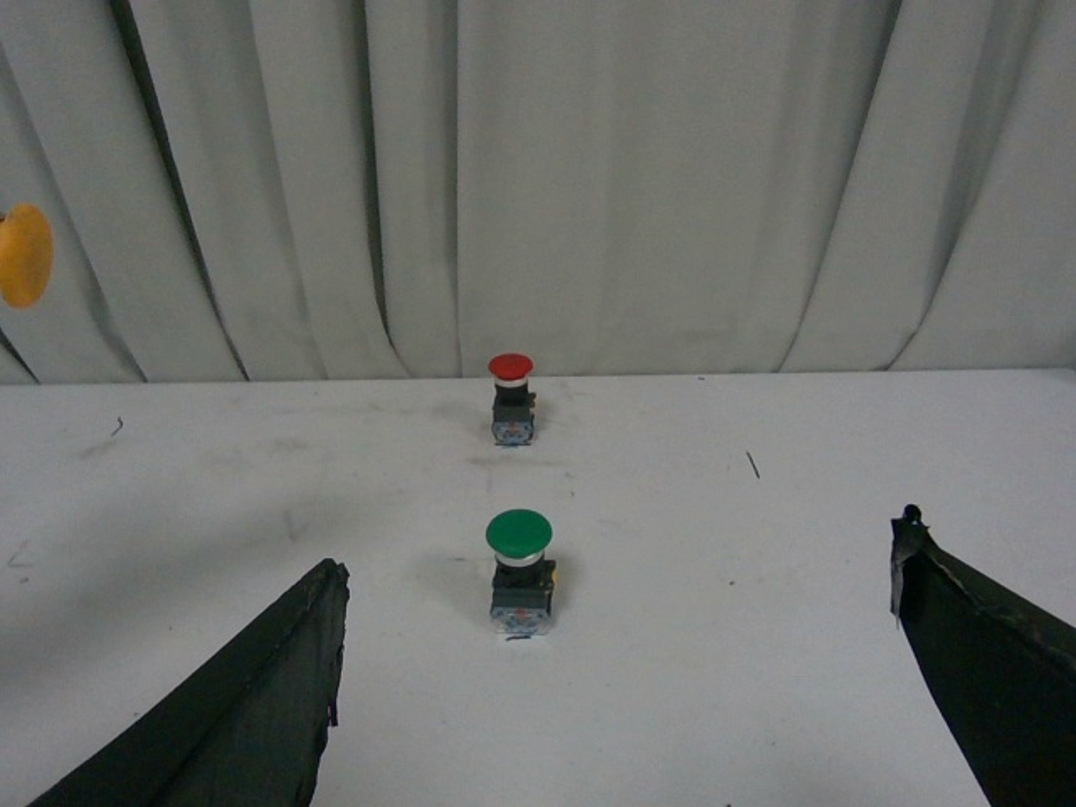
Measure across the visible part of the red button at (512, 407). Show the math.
True size ~ 8.2 cm
Edges: (510, 353), (515, 445)
Size in the image = sqrt((515 - 510)**2 + (445 - 353)**2) = 92 px
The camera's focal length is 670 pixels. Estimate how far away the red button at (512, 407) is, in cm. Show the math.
Depth = focal length * true size / size in the image = 670 * 8.2 / 92 = 59.7 cm
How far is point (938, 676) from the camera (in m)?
0.090
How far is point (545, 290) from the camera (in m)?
0.632
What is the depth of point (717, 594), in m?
0.444
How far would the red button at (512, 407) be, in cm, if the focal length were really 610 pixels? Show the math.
Depth = focal length * true size / size in the image = 610 * 8.2 / 92 = 54.4 cm
